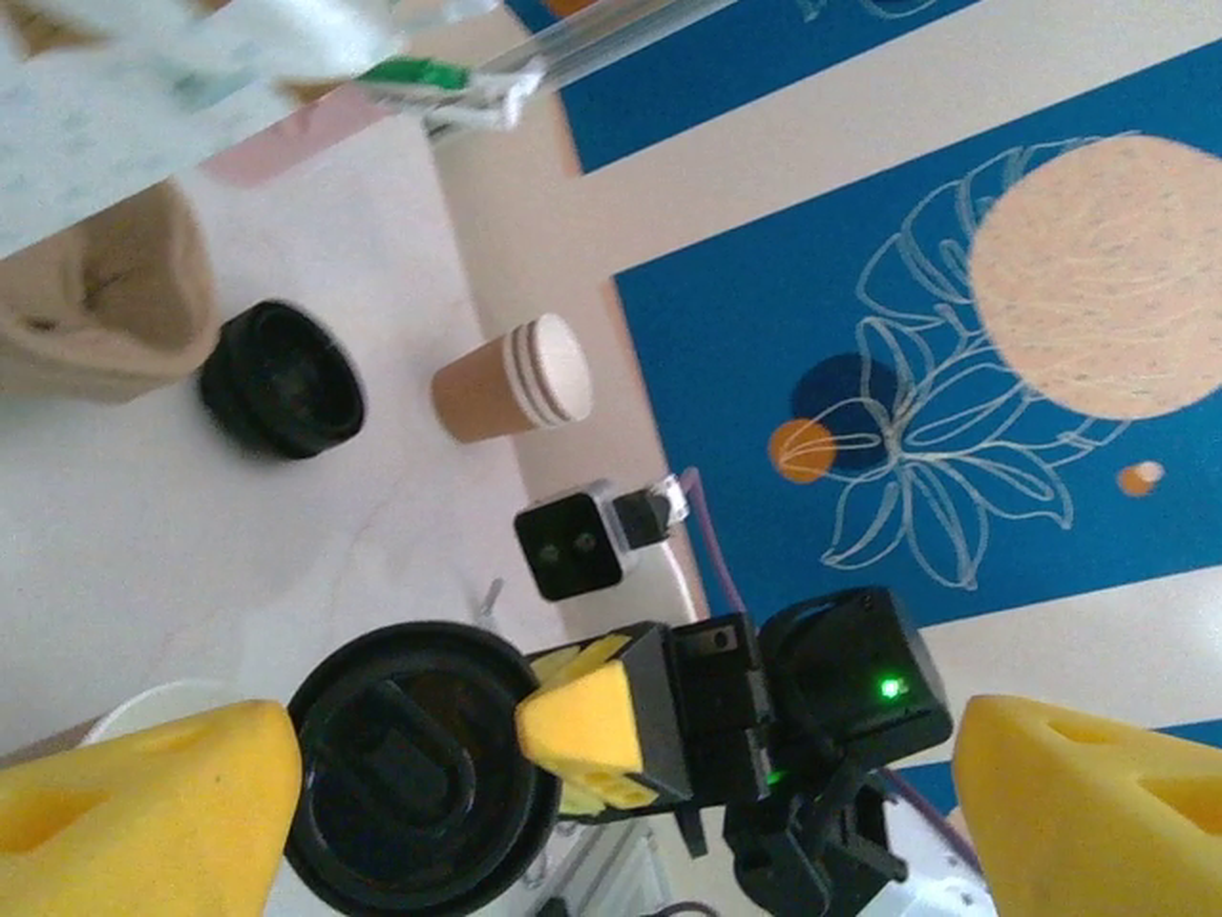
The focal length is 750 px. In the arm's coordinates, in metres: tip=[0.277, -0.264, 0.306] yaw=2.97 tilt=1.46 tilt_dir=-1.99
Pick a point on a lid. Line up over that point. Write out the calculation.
Lid: at (411, 765)
Spot straight below the gripper: left of the picture
Error right in the picture ≈ 0.084 m
Error up in the picture ≈ 0.056 m
Picture right, in the arm's axes = (cos(yaw), sin(yaw)) = (cos(2.97), sin(2.97)) = (-0.985, 0.171)
Picture up, in the arm's axes = (-sin(yaw), cos(yaw)) = (-0.171, -0.985)
Move = error right × picture right + error up × picture up = 0.084 × (-0.985, 0.171) + 0.056 × (-0.171, -0.985) = (-0.092, -0.041) m
Goal = tip + move = (0.277, -0.264) + (-0.092, -0.041) = (0.185, -0.305) m
Length of the move = √((-0.092)² + (-0.041)²) = 0.101 m
Lined up before moving (within 0.02 m)? 0.101 ≥ 0.02, so no
